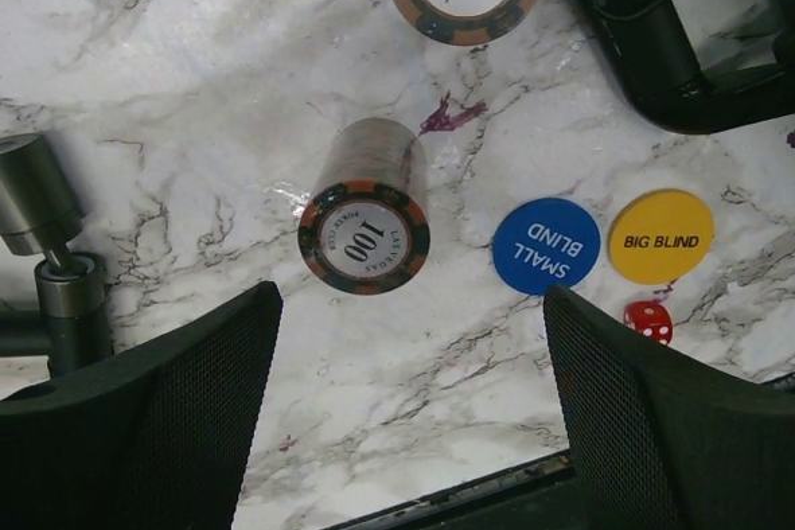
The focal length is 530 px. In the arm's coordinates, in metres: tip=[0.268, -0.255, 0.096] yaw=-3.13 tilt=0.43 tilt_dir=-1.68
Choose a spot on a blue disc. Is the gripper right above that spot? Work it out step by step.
Blue disc: pixel (548, 240)
Going straight down, the gripper lands at: (410, 265)
Offset right in the image ≈ 0.062 m
Offset up in the image ≈ -0.026 m, ignoring height (the point only appears above the landing spot because of the viewpoint)
Image right, in the arm's axes = (cos(yaw), sin(yaw)) = (cos(-3.13), sin(-3.13)) = (-1.000, -0.012)
Image up, in the arm's axes = (-sin(yaw), cos(yaw)) = (0.012, -1.000)
Move = offset right × image right + offset up × image up = 0.062 × (-1.000, -0.012) + (-0.026) × (0.012, -1.000) = (-0.062, 0.025) m
Goal = tip + move = (0.268, -0.255) + (-0.062, 0.025) = (0.206, -0.230) m
Distance to move = √((-0.062)² + 0.025²) = 0.067 m
Lined up (within 0.02 m)? 0.067 ≥ 0.02, so no
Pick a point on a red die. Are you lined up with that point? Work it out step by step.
Red die: pixel (647, 318)
Going straight down, the gripper lands at: (410, 265)
Offset right in the image ≈ 0.111 m
Offset up in the image ≈ -0.064 m
Image right, in the arm's axes = (cos(yaw), sin(yaw)) = (cos(-3.13), sin(-3.13)) = (-1.000, -0.012)
Image up, in the arm's axes = (-sin(yaw), cos(yaw)) = (0.012, -1.000)
Move = offset right × image right + offset up × image up = 0.111 × (-1.000, -0.012) + (-0.064) × (0.012, -1.000) = (-0.112, 0.063) m
Goal = tip + move = (0.268, -0.255) + (-0.112, 0.063) = (0.156, -0.192) m
Distance to move = √((-0.112)² + 0.063²) = 0.129 m
Lined up (within 0.02 m)? 0.129 ≥ 0.02, so no
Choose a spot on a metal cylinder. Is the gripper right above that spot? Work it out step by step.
Metal cylinder: pixel (41, 213)
Going straight down, the gripper lands at: (410, 265)
Offset right in the image ≈ -0.138 m
Offset up in the image ≈ 0.002 m
Image right, in the arm's axes = (cos(yaw), sin(yaw)) = (cos(-3.13), sin(-3.13)) = (-1.000, -0.012)
Image up, in the arm's axes = (-sin(yaw), cos(yaw)) = (0.012, -1.000)
Move = offset right × image right + offset up × image up = -0.138 × (-1.000, -0.012) + 0.002 × (0.012, -1.000) = (0.138, 0.000) m
Goal = tip + move = (0.268, -0.255) + (0.138, 0.000) = (0.406, -0.255) m
Distance to move = √(0.138² + 0.000²) = 0.138 m
Lined up (within 0.02 m)? 0.138 ≥ 0.02, so no
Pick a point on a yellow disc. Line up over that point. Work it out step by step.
Yellow disc: pixel (662, 234)
Going straight down, the gripper lands at: (410, 265)
Offset right in the image ≈ 0.114 m
Offset up in the image ≈ -0.024 m, ignoring height (the point only appears above the landing spot because of the viewpoint)
Image right, in the arm's axes = (cos(yaw), sin(yaw)) = (cos(-3.13), sin(-3.13)) = (-1.000, -0.012)
Image up, in the arm's axes = (-sin(yaw), cos(yaw)) = (0.012, -1.000)
Move = offset right × image right + offset up × image up = 0.114 × (-1.000, -0.012) + (-0.024) × (0.012, -1.000) = (-0.114, 0.023) m
Goal = tip + move = (0.268, -0.255) + (-0.114, 0.023) = (0.154, -0.232) m
Distance to move = √((-0.114)² + 0.023²) = 0.116 m
Lined up to begin with (within 0.02 m)? 0.116 ≥ 0.02, so no
